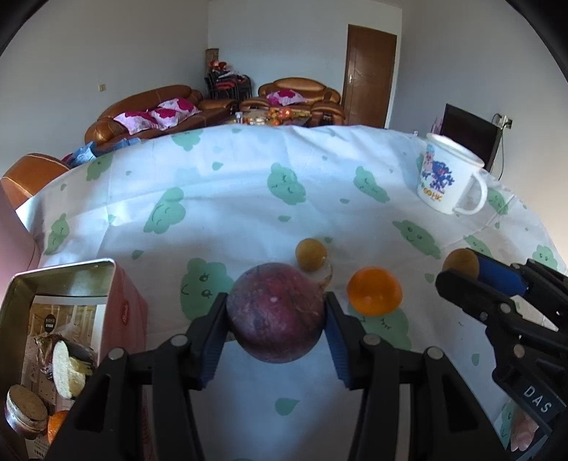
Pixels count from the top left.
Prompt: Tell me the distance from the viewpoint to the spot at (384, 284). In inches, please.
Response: 5.3

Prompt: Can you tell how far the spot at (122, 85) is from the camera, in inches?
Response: 68.2

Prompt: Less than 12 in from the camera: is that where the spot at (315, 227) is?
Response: yes

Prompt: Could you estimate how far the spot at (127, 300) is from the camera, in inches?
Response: 4.2

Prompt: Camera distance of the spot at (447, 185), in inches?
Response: 9.4

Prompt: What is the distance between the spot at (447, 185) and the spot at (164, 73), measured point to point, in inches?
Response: 144.1

